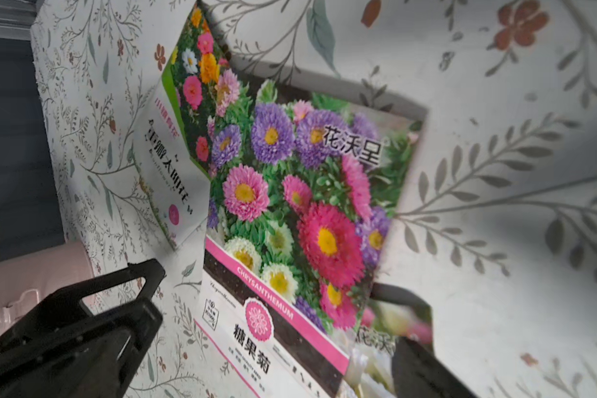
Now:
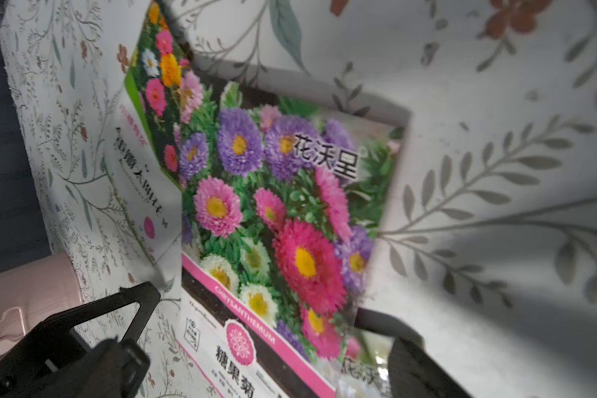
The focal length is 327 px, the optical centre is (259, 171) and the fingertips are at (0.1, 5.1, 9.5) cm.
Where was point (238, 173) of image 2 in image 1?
[268, 161]
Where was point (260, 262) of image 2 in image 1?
[284, 243]
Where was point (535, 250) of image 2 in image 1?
[529, 225]
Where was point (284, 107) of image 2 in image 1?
[317, 103]
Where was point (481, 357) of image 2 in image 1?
[481, 321]
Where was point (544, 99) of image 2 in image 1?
[540, 100]
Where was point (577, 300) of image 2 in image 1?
[564, 266]
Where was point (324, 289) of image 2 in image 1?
[344, 265]
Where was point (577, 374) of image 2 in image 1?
[562, 330]
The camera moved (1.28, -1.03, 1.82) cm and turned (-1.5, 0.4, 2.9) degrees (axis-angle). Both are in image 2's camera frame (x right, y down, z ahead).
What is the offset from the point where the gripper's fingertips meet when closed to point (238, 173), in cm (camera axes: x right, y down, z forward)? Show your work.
Same point in image 1: (268, 161)
Lens distortion: small
Without the rotation = (268, 161) rotated by (1.5, -0.4, -2.9) degrees = (265, 152)
Parallax in x = 265 − 238 = 27 px
Pixels from centre = 265 − 259 = 6 px
Depth = (focal length × move right − pixels from centre × move ahead) ÷ parallax = (327 × 1.28 − 6 × 1.82) ÷ 27 = (418.56 − 10.92) ÷ 27 = 407.64 ÷ 27 = 15.1 cm
Right of the camera = (x − centre x) × depth ÷ focal length = (238 − 259) × 15.1 ÷ 327 = -1.0 cm
Down from the camera = (y − centre y) × depth ÷ focal length = (173 − 171) × 15.1 ÷ 327 = 0.1 cm
From the fingertips = (right, down, depth) − fingertips = (-1.0, 0.1, 15.1) − (0.1, 5.1, 9.5) = (-1.1, -5.0, 5.6) cm
Between the fingers? no
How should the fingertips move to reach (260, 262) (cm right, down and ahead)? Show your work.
Same point in image 1: (284, 243)
Lens distortion: small
Without the rotation = (284, 243) rotated by (1.5, -0.4, -2.9) degrees = (285, 233)
Parallax in y = 233 − 262 = -29 px
Pixels from centre = 233 − 171 = 62 px
Depth = (focal length × move down − pixels from centre × move ahead) ÷ parallax = (327 × (-1.03) − 62 × 1.82) ÷ (-29) = (-336.81 − 112.84) ÷ (-29) = -449.65 ÷ (-29) = 15.5 cm
Right of the camera ≈ 0.1 cm
Down from the camera ≈ 4.0 cm
From the fingertips = (right, down, depth) − fingertips = (0.1, 4.0, 15.5) − (0.1, 5.1, 9.5) = (0.0, -1.1, 6.0) cm
Between the fingers? no
